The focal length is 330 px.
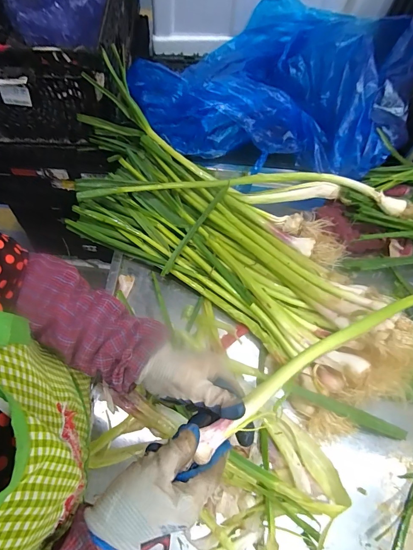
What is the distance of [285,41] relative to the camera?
3.043ft

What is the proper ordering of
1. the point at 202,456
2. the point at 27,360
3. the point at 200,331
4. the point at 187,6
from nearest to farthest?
the point at 27,360 → the point at 202,456 → the point at 200,331 → the point at 187,6

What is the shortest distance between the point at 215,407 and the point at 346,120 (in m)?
0.572

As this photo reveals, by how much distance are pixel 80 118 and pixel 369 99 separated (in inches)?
22.23

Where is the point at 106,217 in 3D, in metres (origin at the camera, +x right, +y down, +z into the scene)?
(-0.199, -0.107, 0.606)

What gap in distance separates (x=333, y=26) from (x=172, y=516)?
0.870 m

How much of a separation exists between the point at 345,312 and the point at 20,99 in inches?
29.45

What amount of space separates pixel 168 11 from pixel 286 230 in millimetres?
666

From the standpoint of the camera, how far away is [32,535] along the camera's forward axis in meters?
0.195

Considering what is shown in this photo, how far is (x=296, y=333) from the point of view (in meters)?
0.558

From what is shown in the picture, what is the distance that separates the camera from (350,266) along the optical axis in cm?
67.3

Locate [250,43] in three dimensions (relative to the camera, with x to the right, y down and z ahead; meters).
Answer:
(0.096, -0.603, 0.943)

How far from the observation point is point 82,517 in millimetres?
255

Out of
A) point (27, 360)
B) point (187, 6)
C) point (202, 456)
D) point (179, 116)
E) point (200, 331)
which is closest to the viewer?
point (27, 360)

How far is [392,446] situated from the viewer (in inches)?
21.77

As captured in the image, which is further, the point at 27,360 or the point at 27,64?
the point at 27,64

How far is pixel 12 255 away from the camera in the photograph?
319 millimetres

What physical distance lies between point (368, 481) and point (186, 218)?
1.693 ft

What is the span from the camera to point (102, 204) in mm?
624

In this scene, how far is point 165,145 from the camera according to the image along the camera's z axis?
678 millimetres

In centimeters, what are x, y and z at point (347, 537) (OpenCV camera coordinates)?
(19.0, 37.2, 47.8)

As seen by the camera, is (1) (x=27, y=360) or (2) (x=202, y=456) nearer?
(1) (x=27, y=360)
